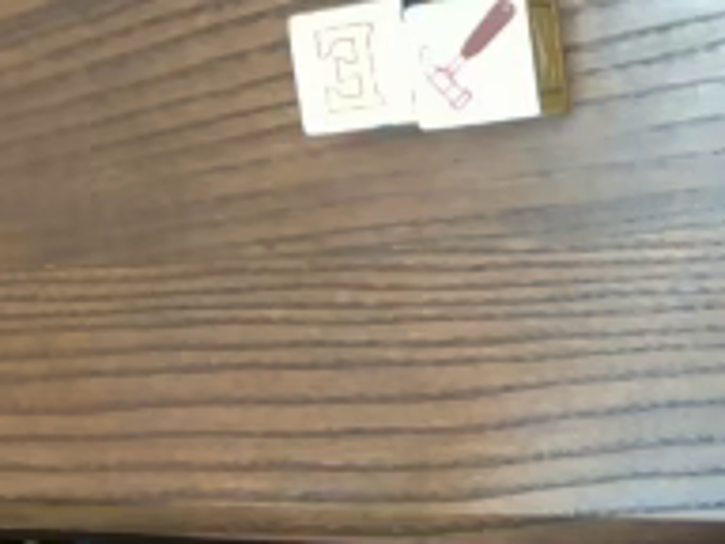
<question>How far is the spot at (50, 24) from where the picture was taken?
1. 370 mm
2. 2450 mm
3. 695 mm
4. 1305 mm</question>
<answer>1.</answer>
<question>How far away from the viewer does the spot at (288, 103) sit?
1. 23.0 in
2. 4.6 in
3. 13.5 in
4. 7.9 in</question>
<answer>3.</answer>
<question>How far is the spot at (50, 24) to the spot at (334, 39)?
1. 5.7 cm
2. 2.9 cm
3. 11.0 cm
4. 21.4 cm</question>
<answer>3.</answer>
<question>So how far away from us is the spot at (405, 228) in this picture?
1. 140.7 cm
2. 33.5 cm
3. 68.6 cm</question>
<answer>2.</answer>
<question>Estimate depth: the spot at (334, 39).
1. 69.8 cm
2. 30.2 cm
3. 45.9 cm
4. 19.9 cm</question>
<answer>2.</answer>
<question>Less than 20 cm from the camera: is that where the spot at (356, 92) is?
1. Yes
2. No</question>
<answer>2.</answer>
